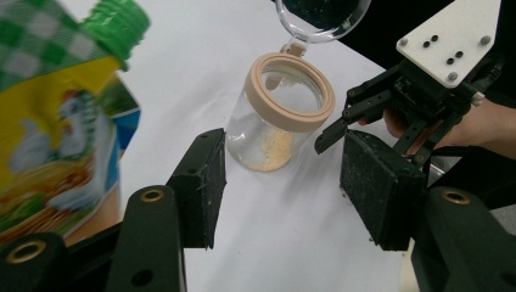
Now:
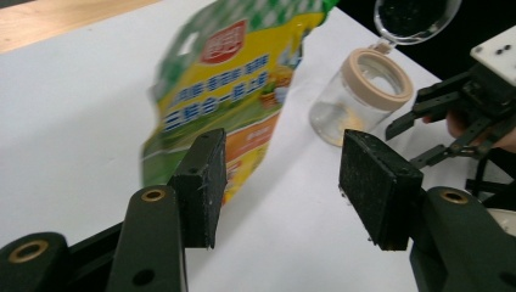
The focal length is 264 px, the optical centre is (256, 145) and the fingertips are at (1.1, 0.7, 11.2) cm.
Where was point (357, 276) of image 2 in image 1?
out of view
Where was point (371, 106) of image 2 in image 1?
[286, 129]
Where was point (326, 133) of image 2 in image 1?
[247, 157]
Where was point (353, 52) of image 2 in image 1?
[257, 62]
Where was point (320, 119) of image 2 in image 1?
[240, 140]
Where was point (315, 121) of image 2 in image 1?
[233, 143]
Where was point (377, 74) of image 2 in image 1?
[296, 80]
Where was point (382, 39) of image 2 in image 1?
[293, 38]
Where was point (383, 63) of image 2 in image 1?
[299, 68]
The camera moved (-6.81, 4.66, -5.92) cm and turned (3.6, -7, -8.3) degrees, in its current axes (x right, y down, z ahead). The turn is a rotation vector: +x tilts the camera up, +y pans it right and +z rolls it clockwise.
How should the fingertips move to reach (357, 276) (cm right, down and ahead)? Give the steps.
In image 1: out of view, so can't triangulate
Estimated depth ≈ 25.5 cm
Right of the camera ≈ 9.8 cm
Down from the camera ≈ 12.8 cm
Offset = (right, down, depth) − fingertips = (9.8, 12.8, 25.5) − (1.1, 0.7, 11.2) = (8.7, 12.1, 14.3) cm
Between the fingers? no
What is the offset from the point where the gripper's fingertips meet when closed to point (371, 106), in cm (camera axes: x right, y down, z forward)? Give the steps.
In image 1: (286, 129)
Lens distortion: small
With the camera's turn undone = (286, 129) rotated by (-3.6, 7, 8.3) degrees = (320, 152)
Disparity in x = 320 − 371 = -51 px
Pixels from centre = 320 − 256 = 64 px
Depth = (focal length × move right − pixels from centre × move ahead) ÷ disparity = (264 × (-6.81) − 64 × (-5.92)) ÷ (-51) = (-1797.84 − (-378.88)) ÷ (-51) = -1418.96 ÷ (-51) = 27.8 cm
Right of the camera = (x − centre x) × depth ÷ focal length = (371 − 256) × 27.8 ÷ 264 = 12.1 cm
Down from the camera = (y − centre y) × depth ÷ focal length = (106 − 145) × 27.8 ÷ 264 = -4.1 cm
Offset = (right, down, depth) − fingertips = (12.1, -4.1, 27.8) − (1.1, 0.7, 11.2) = (11.0, -4.8, 16.6) cm
Between the fingers? no
